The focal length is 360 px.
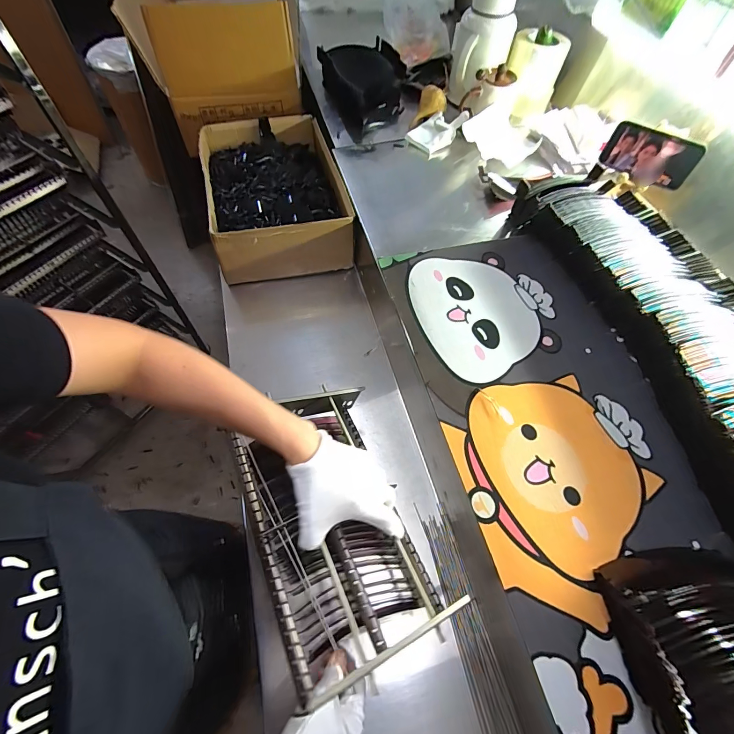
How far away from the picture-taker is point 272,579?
37.8 centimetres

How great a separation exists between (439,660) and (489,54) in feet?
3.92

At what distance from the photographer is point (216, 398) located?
36.0cm

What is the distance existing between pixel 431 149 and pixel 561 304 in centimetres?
48.3

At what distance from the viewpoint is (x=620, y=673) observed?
358 mm

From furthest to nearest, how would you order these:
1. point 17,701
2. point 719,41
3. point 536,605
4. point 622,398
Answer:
point 719,41, point 622,398, point 536,605, point 17,701

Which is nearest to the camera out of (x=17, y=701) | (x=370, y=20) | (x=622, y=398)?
(x=17, y=701)

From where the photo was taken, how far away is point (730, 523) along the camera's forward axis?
418mm

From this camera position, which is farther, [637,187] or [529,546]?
[637,187]

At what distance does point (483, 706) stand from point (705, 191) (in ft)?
3.17

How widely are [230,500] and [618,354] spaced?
124.0cm

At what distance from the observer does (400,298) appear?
1.944 ft

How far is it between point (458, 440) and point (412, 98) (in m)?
0.92

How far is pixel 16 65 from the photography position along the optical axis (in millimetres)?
636

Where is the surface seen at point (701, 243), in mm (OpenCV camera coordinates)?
(701, -259, 750)

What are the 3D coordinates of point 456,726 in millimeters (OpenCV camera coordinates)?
(111, 444, 443)

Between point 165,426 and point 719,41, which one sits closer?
point 719,41

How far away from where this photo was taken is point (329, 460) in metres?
0.38

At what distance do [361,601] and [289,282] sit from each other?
0.61 metres

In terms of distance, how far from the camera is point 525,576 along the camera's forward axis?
0.40 m

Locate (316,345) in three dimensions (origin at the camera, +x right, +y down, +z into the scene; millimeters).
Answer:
(-100, -42, 704)

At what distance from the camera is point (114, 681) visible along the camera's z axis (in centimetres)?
22.8

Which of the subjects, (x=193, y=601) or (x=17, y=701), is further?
(x=193, y=601)
